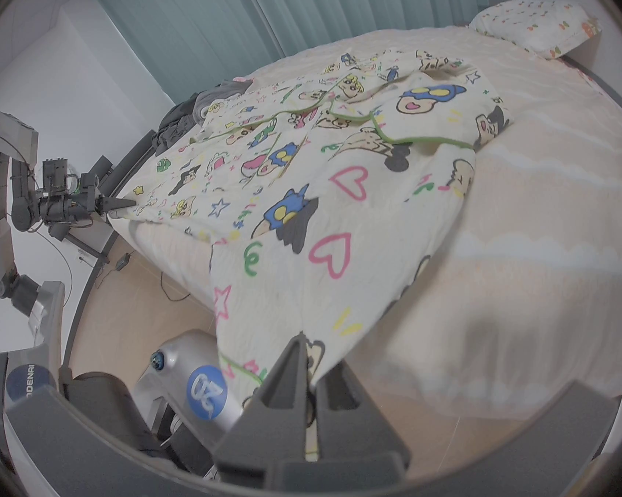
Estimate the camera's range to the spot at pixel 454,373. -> 0.066 m
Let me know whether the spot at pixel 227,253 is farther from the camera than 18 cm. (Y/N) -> N
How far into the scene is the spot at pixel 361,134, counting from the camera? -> 0.113 m
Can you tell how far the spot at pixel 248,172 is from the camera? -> 0.182 m
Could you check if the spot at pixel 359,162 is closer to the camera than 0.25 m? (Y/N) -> Y
